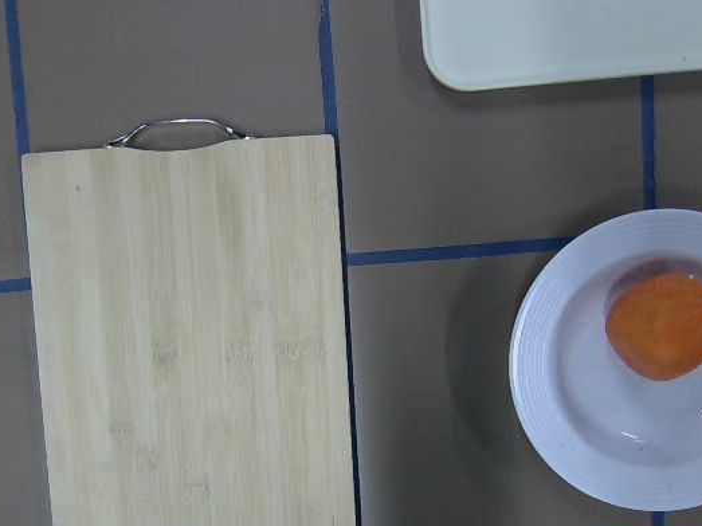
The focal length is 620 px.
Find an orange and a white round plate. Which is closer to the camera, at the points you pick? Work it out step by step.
Orange: pixel (667, 325), depth ~ 41.5 cm
White round plate: pixel (643, 443), depth ~ 47.9 cm
Depths: 41.5 < 47.9
Closer: orange
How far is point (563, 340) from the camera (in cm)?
47.0
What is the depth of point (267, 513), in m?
0.49
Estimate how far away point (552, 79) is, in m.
0.47
